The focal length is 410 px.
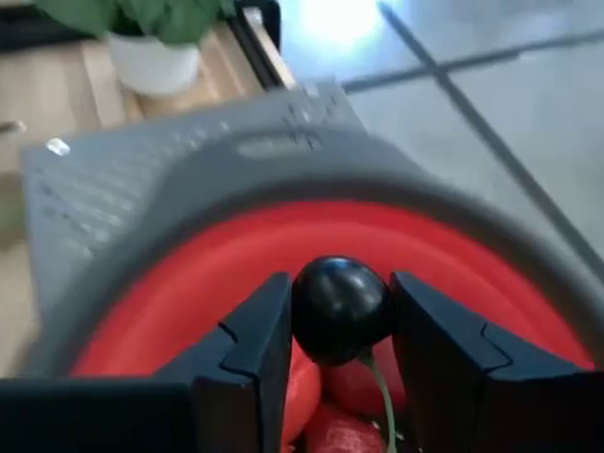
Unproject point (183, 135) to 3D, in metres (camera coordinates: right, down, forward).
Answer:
(-0.076, -0.059, 0.263)

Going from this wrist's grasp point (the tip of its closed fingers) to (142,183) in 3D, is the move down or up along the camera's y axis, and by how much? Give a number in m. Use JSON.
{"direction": "up", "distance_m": 0.044}

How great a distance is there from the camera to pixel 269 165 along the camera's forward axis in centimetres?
15.8

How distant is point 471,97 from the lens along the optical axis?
173.2 centimetres

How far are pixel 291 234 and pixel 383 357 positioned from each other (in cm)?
6.1

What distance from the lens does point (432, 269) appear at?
169 mm

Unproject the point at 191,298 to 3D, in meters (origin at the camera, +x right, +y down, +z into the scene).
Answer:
(-0.043, 0.028, 0.160)

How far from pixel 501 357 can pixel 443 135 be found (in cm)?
167.7

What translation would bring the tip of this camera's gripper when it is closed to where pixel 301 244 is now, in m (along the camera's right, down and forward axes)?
(-0.013, -0.011, 0.063)

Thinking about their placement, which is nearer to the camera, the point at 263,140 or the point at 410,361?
the point at 410,361

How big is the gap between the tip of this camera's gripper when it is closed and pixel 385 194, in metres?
0.069

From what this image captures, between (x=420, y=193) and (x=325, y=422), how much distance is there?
96 millimetres

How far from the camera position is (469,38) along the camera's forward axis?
1.955 meters

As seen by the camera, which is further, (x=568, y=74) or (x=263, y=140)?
(x=568, y=74)

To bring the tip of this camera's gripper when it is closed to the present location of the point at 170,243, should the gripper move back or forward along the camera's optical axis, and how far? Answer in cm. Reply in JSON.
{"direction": "forward", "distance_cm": 3.7}

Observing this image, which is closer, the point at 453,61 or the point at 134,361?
the point at 134,361

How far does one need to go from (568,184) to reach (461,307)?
174.8cm

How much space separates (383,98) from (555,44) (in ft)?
3.402

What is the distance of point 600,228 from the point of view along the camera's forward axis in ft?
4.674

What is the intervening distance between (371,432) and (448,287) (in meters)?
0.063

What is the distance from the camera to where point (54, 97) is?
1.483 feet

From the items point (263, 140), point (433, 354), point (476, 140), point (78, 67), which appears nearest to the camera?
point (433, 354)

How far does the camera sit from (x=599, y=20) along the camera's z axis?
2123mm

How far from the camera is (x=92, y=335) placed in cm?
13.0

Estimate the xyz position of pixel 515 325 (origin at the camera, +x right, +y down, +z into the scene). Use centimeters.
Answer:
(8.3, 3.8, 15.7)

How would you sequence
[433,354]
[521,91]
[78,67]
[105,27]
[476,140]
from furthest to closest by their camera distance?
[521,91] > [476,140] > [78,67] > [105,27] > [433,354]

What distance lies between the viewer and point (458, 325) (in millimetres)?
73
